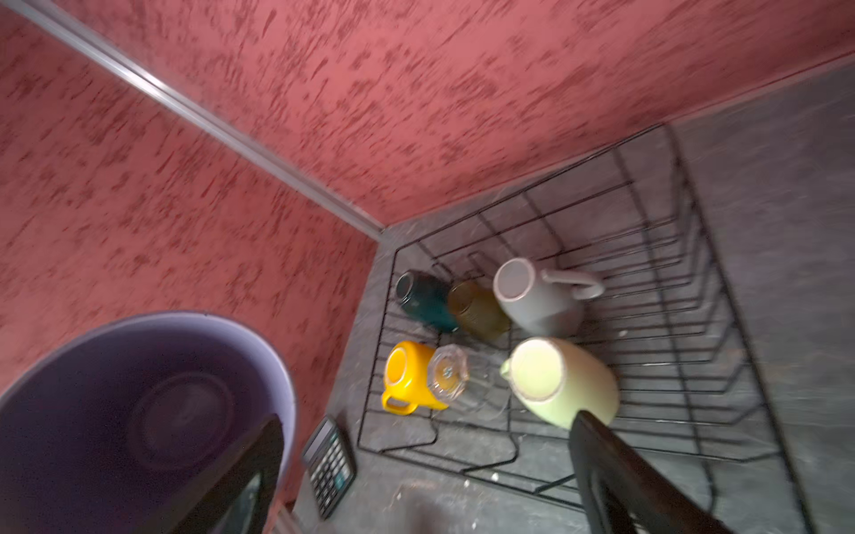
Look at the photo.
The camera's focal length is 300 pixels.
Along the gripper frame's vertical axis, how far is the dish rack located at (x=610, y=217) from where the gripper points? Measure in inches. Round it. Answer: 2 down
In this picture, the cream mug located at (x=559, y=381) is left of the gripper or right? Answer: right
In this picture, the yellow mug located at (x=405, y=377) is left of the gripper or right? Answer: left
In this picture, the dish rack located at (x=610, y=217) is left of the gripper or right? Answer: right
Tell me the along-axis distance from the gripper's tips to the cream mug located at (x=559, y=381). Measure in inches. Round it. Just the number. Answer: 5
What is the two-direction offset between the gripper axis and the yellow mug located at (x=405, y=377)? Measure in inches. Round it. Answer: 1 to the left; 9 down
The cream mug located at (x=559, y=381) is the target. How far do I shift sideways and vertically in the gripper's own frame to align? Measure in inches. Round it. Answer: 5 to the right; 5 down
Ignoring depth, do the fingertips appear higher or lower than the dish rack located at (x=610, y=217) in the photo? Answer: lower
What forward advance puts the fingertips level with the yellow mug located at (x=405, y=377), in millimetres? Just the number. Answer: 246
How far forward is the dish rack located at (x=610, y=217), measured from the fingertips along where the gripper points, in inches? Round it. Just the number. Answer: 14
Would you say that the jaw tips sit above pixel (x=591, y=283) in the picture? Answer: no
